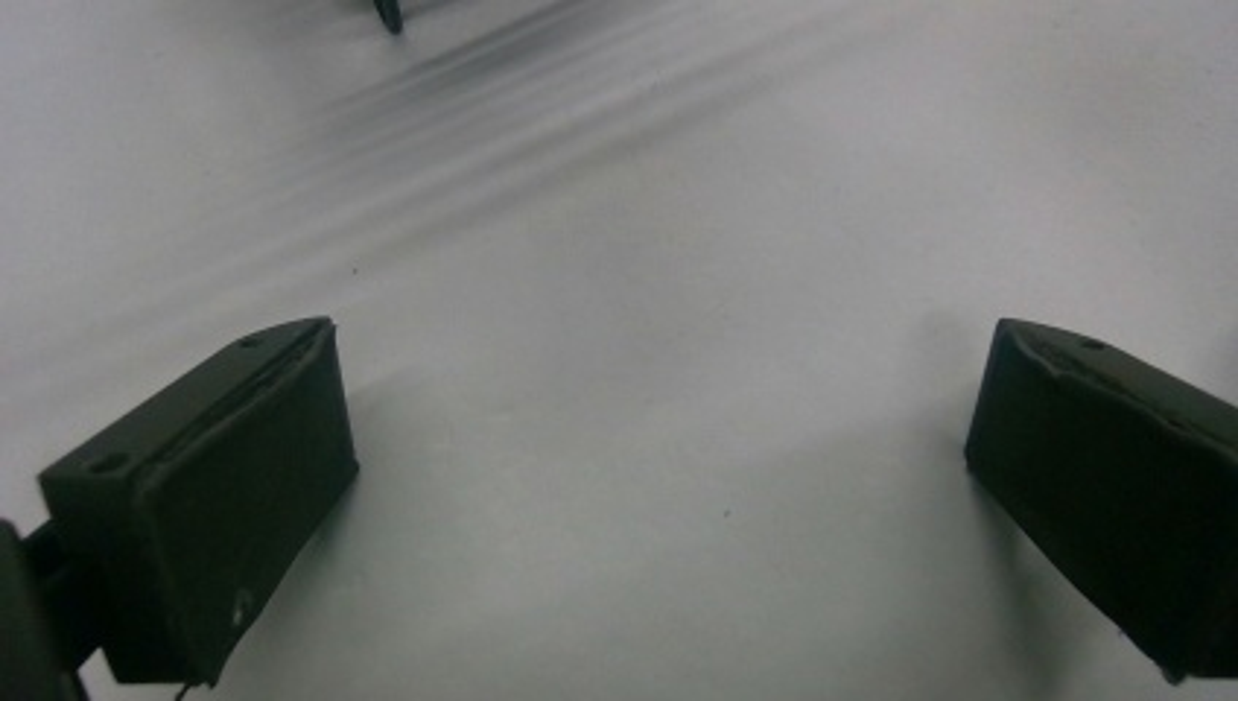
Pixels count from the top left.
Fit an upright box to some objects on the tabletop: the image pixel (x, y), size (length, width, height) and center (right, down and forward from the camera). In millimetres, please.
- black plastic part: [185, 515]; [45, 12, 40]; [-47, 16, 79] mm

